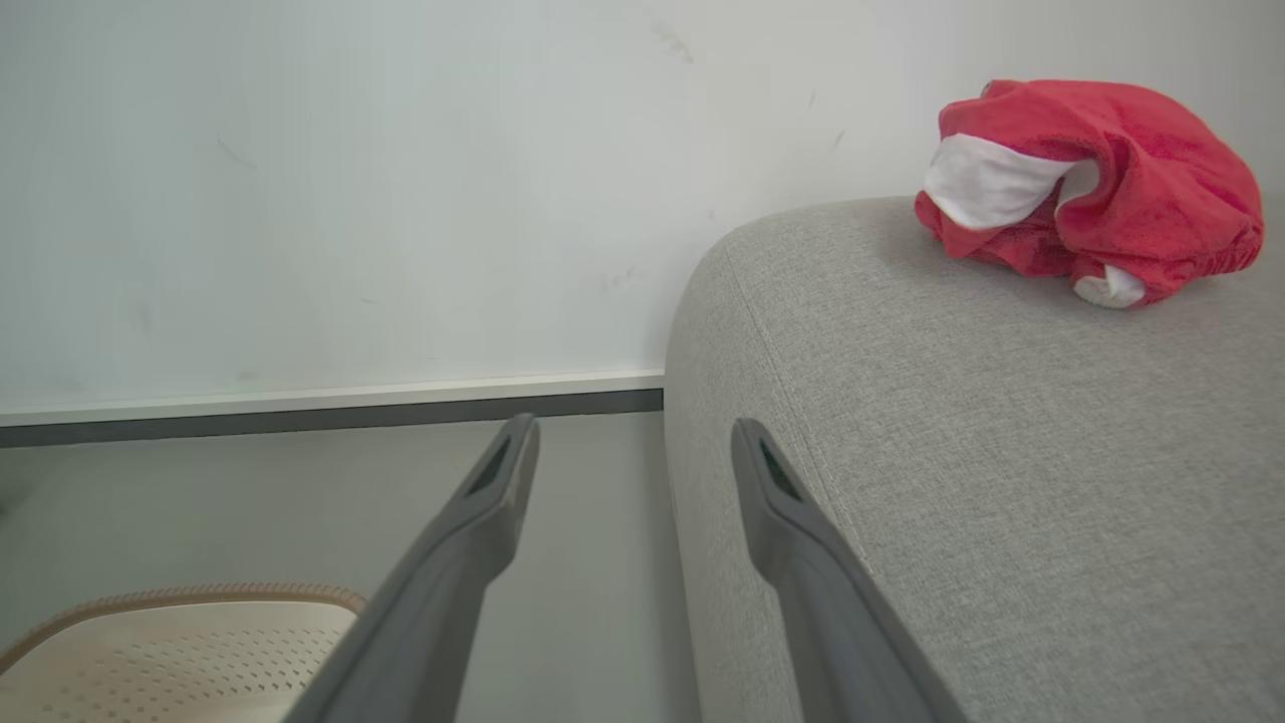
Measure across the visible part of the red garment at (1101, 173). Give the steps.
Actual span ≈ 9.0 cm
Edge pixels: (1071, 277), (1128, 86)
Span in the image = √((1128 − 1071)² + (277 − 86)²) = 199 px
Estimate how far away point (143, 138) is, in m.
0.427
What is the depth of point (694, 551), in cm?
29.2
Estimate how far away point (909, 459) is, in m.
0.185
